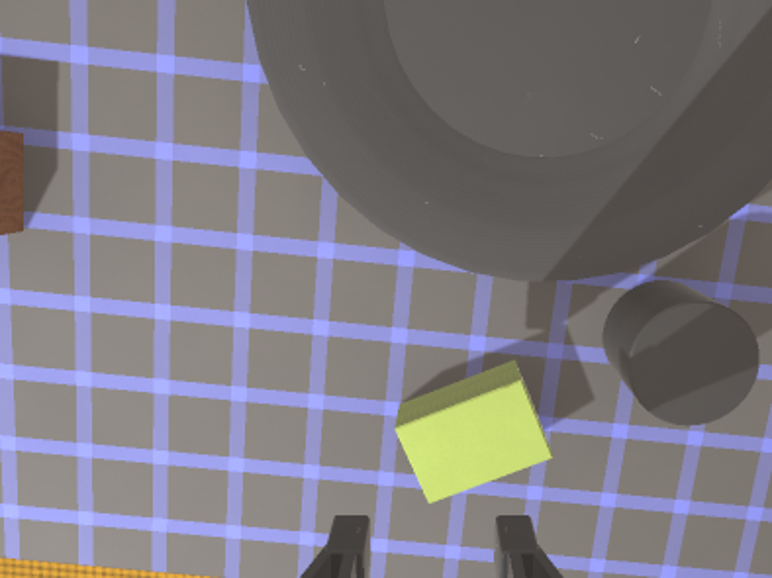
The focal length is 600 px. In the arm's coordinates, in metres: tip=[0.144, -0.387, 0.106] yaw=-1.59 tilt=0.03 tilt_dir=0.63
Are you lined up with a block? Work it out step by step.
Block: pixel (471, 432)
Spot straight below the gripper: (436, 454)
Gap right in the image: about 0.012 m
Gap up in the image: about 0.008 m
Image right, in the arm's axes = (cos(yaw), sin(yaw)) = (cos(-1.59), sin(-1.59)) = (-0.019, -1.000)
Image up, in the arm's axes = (-sin(yaw), cos(yaw)) = (1.000, -0.019)
Move = gap right * image right + gap up * image up = 0.012 * (-0.019, -1.000) + 0.008 * (1.000, -0.019) = (0.008, -0.012) m
Target = tip + move = (0.144, -0.387) + (0.008, -0.012) = (0.152, -0.399) m
Length of the move = sqrt(0.008^2 + (-0.012)^2) = 0.014 m
Lined up (within 0.02 m)? 0.014 < 0.02, so yes
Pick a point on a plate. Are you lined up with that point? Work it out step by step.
Plate: pixel (553, 14)
Spot straight below the gripper: (436, 454)
Gap right in the image: about 0.036 m
Gap up in the image: about 0.144 m
Image right, in the arm's axes = (cos(yaw), sin(yaw)) = (cos(-1.59), sin(-1.59)) = (-0.019, -1.000)
Image up, in the arm's axes = (-sin(yaw), cos(yaw)) = (1.000, -0.019)
Move = gap right * image right + gap up * image up = 0.036 * (-0.019, -1.000) + 0.144 * (1.000, -0.019) = (0.143, -0.039) m
Target = tip + move = (0.144, -0.387) + (0.143, -0.039) = (0.287, -0.426) m
Length of the move = sqrt(0.143^2 + (-0.039)^2) = 0.148 m
Lined up (within 0.02 m)? 0.148 >= 0.02, so no
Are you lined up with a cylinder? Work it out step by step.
Cylinder: pixel (680, 351)
Spot straight below the gripper: (436, 454)
Gap right in the image: about 0.075 m
Gap up in the image: about 0.041 m
Image right, in the arm's axes = (cos(yaw), sin(yaw)) = (cos(-1.59), sin(-1.59)) = (-0.019, -1.000)
Image up, in the arm's axes = (-sin(yaw), cos(yaw)) = (1.000, -0.019)
Move = gap right * image right + gap up * image up = 0.075 * (-0.019, -1.000) + 0.041 * (1.000, -0.019) = (0.040, -0.076) m
Target = tip + move = (0.144, -0.387) + (0.040, -0.076) = (0.184, -0.463) m
Length of the move = sqrt(0.040^2 + (-0.076)^2) = 0.086 m
Lined up (within 0.02 m)? 0.086 >= 0.02, so no
